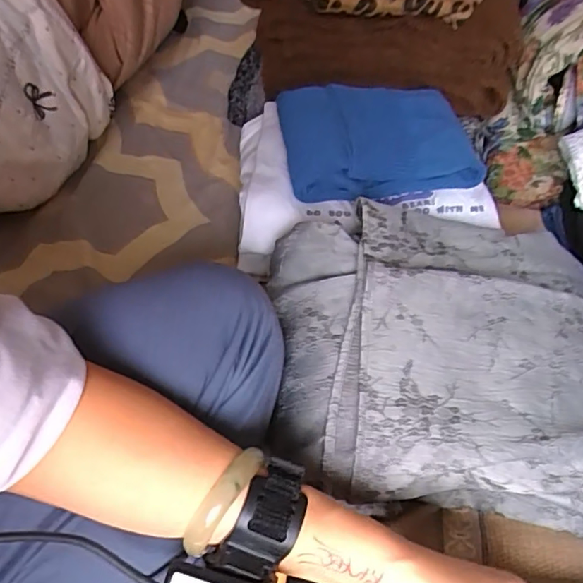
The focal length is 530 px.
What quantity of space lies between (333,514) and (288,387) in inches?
4.72

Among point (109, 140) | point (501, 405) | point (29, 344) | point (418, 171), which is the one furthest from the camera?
point (109, 140)

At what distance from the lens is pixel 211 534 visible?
29.7 cm

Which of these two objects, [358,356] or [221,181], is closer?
[358,356]

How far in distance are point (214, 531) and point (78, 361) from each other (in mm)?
121

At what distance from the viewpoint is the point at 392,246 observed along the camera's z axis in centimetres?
44.1

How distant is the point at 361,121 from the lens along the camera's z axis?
0.547 metres

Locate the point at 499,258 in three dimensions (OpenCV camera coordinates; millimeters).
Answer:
(176, -28, 452)

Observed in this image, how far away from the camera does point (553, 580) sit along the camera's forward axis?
1.282 ft

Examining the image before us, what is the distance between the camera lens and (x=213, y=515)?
11.59 inches

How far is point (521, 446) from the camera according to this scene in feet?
1.171

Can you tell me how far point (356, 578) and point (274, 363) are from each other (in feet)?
0.486

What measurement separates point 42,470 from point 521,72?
2.102 ft

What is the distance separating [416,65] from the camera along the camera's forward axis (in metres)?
0.595

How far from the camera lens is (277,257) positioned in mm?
470

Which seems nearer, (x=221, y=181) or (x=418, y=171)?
(x=418, y=171)

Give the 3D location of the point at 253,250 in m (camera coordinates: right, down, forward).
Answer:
(-0.038, -0.040, 0.524)

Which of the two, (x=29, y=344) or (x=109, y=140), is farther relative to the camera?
(x=109, y=140)

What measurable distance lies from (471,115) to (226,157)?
0.314m

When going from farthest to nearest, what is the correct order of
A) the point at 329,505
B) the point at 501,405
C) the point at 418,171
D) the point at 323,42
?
1. the point at 323,42
2. the point at 418,171
3. the point at 501,405
4. the point at 329,505

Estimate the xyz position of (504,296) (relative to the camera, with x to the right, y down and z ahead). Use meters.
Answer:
(0.167, 0.004, 0.418)

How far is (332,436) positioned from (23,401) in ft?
0.651

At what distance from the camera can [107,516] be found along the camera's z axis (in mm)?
301
